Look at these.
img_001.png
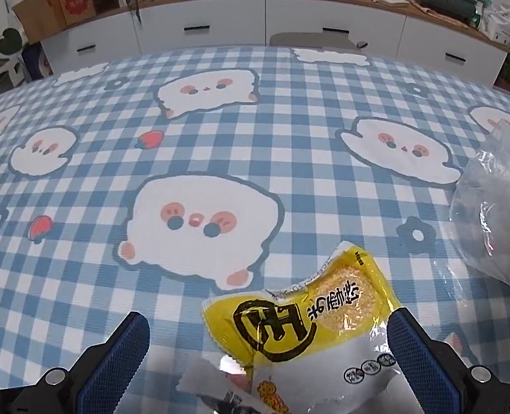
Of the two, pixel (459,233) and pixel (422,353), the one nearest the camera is pixel (422,353).
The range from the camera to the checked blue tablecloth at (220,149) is 22.2 cm.
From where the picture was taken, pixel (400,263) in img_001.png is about 16.2 cm away.
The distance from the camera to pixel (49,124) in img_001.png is 27.1 cm.
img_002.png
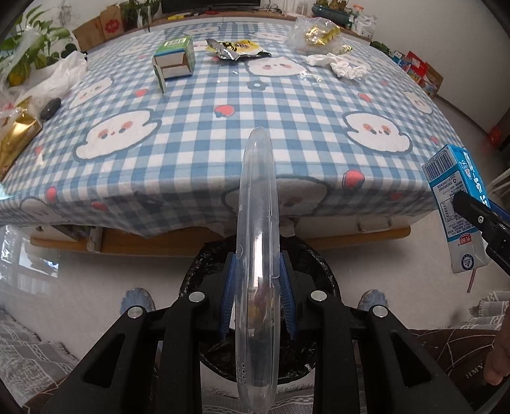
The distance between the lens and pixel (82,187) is 15.7 cm.
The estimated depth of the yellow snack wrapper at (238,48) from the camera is 28.6 cm.
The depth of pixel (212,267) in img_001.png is 16.6 cm.
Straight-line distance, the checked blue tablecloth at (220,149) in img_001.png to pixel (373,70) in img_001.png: 21.4 cm.
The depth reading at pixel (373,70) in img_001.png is 30.1 cm.
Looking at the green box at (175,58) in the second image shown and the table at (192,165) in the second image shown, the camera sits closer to the table.
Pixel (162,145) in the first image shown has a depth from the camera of 23.0 cm.
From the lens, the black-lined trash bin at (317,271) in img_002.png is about 35.3 cm away.
